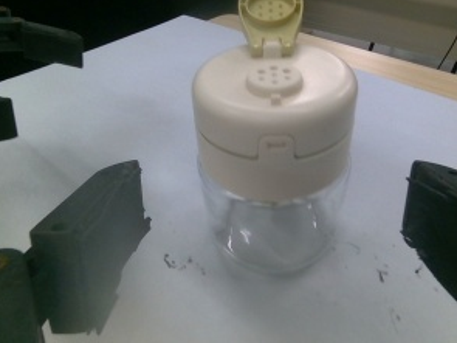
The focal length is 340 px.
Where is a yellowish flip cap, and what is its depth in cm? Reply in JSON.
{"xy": [271, 10], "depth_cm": 17.6}
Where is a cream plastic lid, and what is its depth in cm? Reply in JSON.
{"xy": [274, 117], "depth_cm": 13.3}
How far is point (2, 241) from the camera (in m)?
0.234
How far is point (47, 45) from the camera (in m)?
0.230
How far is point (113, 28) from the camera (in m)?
0.813
